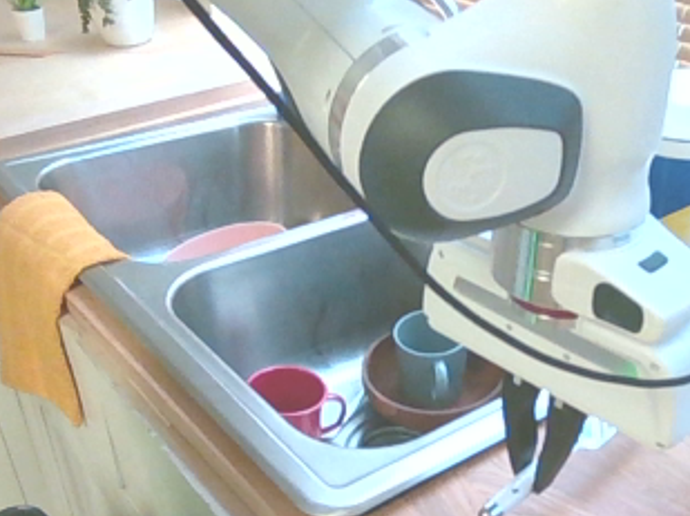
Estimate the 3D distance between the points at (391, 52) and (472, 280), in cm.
18.8
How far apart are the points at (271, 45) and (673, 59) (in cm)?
20.7
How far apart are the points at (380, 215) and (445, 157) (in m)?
0.045
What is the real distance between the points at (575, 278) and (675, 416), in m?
0.097
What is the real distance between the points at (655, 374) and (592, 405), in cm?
6.1
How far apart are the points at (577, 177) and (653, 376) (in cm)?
12.2
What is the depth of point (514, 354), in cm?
56.7
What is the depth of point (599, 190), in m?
0.456
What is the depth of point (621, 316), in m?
0.471
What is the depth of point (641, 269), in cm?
47.5
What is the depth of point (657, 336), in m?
0.461
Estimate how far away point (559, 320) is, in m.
0.529
